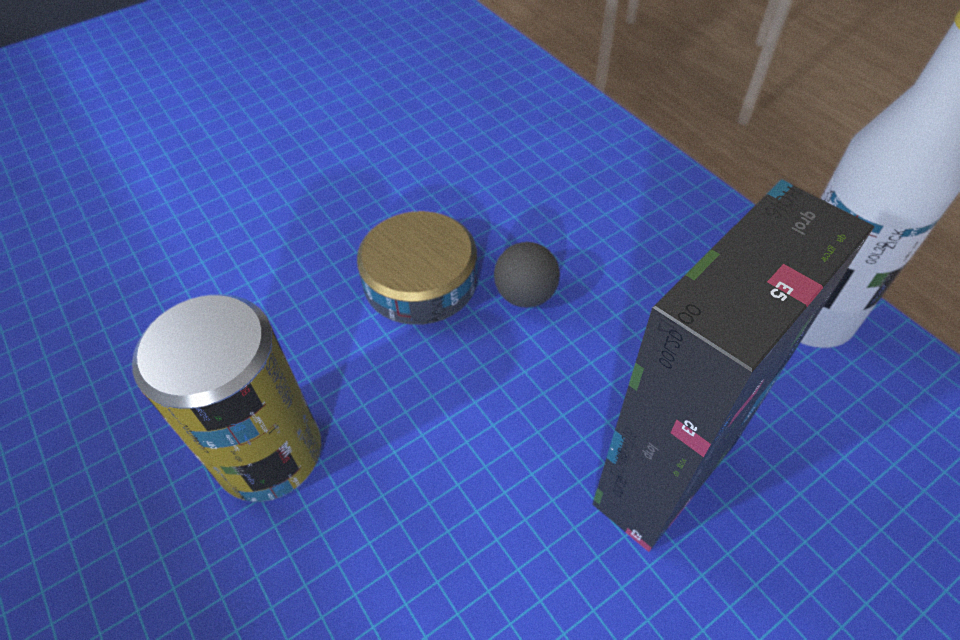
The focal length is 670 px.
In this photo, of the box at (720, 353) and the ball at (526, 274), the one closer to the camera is the box.
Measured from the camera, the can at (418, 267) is forty-six centimetres away.
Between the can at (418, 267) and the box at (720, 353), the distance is twenty-seven centimetres.
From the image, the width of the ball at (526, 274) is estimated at four centimetres.
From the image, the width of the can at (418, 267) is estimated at eight centimetres.
